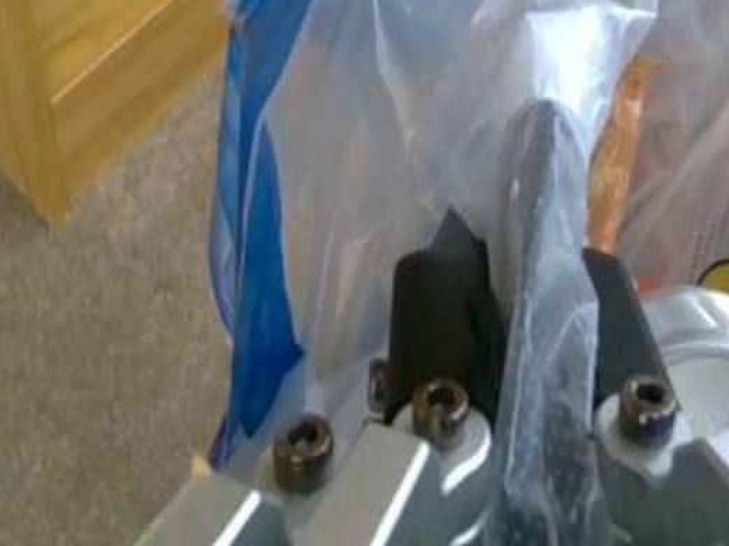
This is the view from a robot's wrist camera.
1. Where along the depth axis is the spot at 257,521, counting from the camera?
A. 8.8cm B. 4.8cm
A.
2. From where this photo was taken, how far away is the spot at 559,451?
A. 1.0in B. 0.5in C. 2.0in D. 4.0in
D.
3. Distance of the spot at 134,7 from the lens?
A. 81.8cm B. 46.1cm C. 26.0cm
B.
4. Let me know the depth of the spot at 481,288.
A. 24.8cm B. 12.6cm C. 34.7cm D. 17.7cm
B.
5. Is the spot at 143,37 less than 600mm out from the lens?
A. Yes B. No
A.
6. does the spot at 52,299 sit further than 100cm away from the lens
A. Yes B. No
B.
